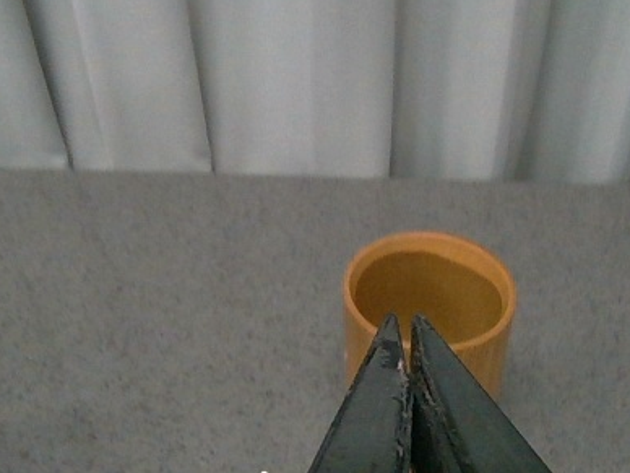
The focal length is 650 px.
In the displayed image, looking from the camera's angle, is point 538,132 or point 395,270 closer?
point 395,270

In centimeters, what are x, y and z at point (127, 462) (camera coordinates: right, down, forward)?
(-10.9, 13.1, 38.9)

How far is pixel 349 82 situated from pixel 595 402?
0.315 metres

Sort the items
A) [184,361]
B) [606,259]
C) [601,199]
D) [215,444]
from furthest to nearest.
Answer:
[601,199] > [606,259] > [184,361] > [215,444]

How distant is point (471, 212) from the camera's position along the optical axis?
571 millimetres

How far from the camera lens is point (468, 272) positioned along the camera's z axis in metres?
0.336

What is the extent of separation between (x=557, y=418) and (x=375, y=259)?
0.174 metres

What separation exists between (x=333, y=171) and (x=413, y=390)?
1.764ft

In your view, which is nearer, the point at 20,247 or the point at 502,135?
the point at 20,247

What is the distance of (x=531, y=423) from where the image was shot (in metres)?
0.402

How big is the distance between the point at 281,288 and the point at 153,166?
0.210 m

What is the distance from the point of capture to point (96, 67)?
1.819ft

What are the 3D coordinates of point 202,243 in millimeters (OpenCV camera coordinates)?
(-93, 5, 544)

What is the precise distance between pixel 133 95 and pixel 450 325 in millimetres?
366

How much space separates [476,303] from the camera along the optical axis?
0.331 metres

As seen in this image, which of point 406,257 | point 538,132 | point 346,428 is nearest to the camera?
point 346,428

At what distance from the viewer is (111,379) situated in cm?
43.6

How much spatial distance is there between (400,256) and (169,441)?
0.599 feet

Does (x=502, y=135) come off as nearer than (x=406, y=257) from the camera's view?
No

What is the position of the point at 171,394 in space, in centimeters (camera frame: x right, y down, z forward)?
(-9.2, 10.0, 42.6)

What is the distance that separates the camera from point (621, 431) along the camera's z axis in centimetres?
39.5

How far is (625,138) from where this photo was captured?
58.6cm

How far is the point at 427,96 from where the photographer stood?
60.0 cm
